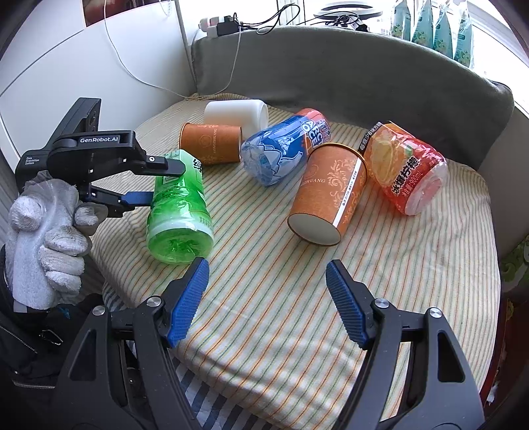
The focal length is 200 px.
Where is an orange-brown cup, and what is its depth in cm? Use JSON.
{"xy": [333, 182], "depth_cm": 16.8}
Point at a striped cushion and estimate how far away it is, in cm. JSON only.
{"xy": [267, 341], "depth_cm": 14.0}
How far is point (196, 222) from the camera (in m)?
0.163
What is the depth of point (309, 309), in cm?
15.5
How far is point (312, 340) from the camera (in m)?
0.136
